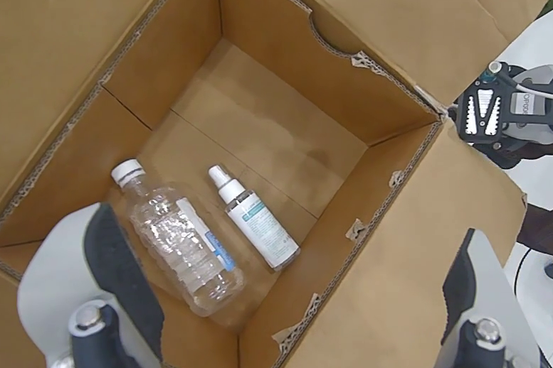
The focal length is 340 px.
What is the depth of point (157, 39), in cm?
26.7
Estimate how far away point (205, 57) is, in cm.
39.3
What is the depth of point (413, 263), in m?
0.27
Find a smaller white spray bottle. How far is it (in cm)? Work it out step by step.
Position in the image: (256, 229)
Edges: (211, 167), (288, 261)
Apparent size = √((288 - 211)² + (261 - 167)²) = 122 px
True size ≈ 13.9 cm
Distance = focal length × true size / apparent size = 340 × 13.9 / 122 = 38.7 cm
